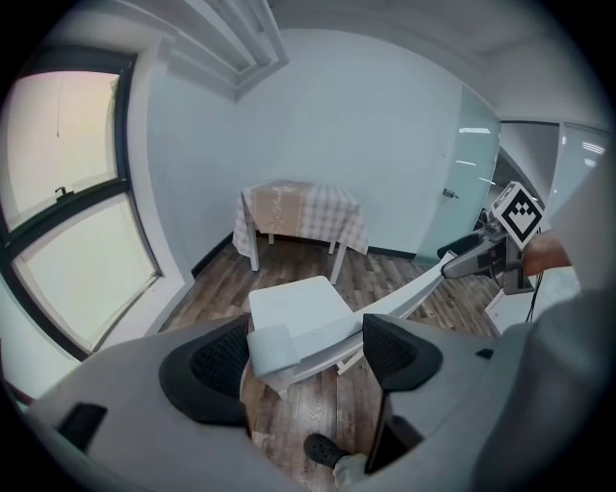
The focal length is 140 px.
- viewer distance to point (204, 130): 81.9 centimetres
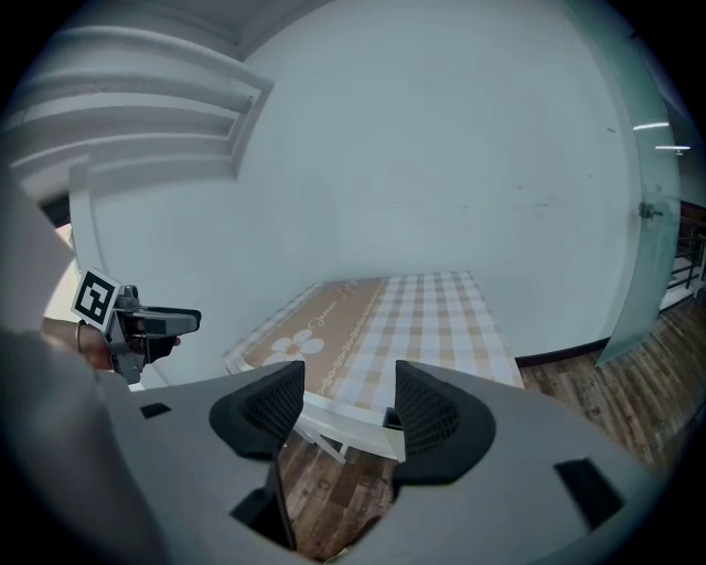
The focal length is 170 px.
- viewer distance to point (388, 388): 27.5 centimetres
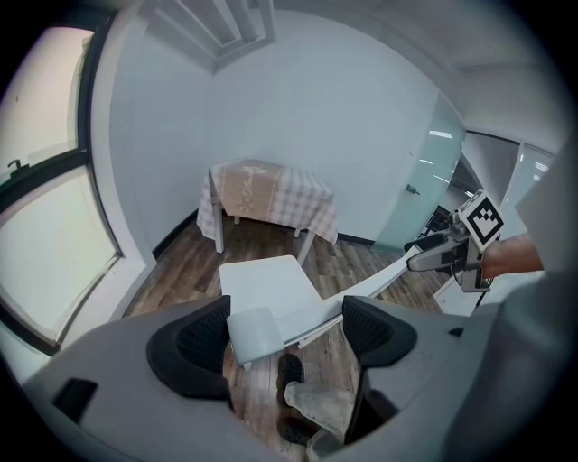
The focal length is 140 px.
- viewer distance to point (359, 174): 140.5 centimetres
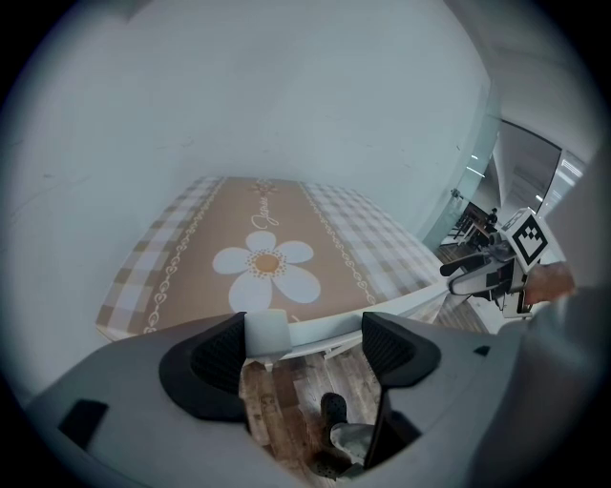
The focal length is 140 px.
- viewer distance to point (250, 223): 30.6 centimetres
